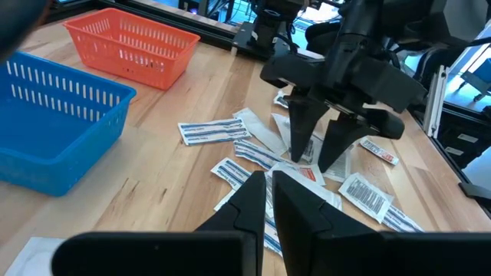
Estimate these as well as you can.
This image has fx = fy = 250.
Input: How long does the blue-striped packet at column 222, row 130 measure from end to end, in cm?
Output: Roughly 9.0 cm.
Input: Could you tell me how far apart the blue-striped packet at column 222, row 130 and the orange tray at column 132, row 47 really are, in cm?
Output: Roughly 16.0 cm.
